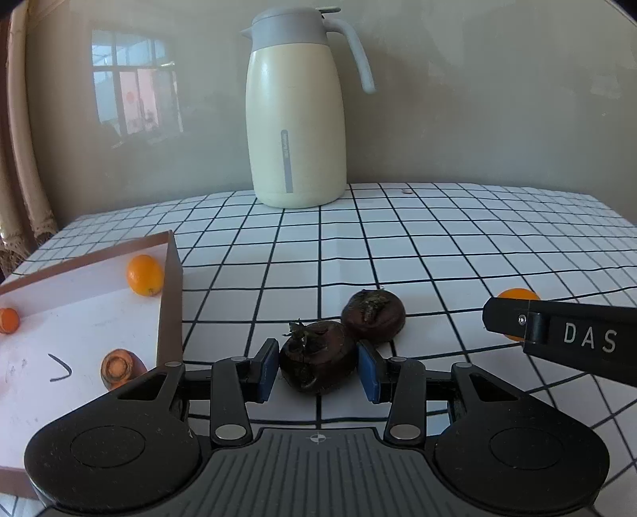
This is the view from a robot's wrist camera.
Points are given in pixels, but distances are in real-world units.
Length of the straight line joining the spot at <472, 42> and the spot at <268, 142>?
around 382 mm
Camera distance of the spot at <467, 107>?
around 391 mm
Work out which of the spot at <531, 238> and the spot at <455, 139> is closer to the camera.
the spot at <531, 238>
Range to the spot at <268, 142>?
around 329 mm
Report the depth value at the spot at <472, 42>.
around 325 mm
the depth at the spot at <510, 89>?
around 361 mm
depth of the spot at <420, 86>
around 380 mm
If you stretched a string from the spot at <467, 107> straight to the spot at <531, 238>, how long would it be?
around 257 mm
